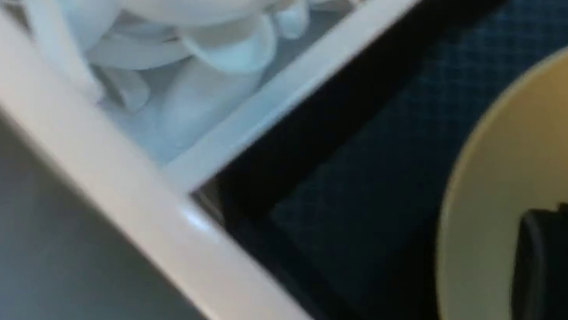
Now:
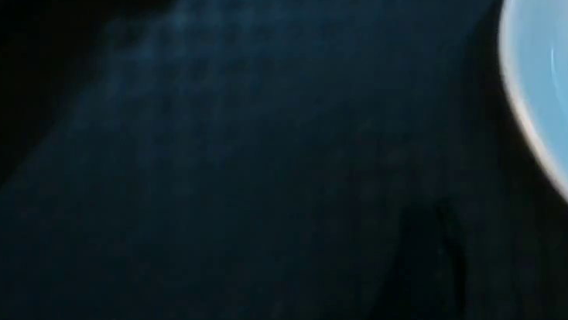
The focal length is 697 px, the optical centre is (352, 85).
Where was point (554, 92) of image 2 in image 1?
out of view
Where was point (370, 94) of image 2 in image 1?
out of view
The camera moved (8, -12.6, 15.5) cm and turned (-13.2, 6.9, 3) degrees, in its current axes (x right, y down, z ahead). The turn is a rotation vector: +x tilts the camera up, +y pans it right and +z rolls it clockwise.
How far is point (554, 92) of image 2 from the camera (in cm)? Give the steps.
Match in image 1: out of view, so can't triangulate
Depth by eye: about 23.2 cm
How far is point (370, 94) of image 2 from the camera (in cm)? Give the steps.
Match in image 1: out of view, so can't triangulate
Depth by eye: about 23.9 cm
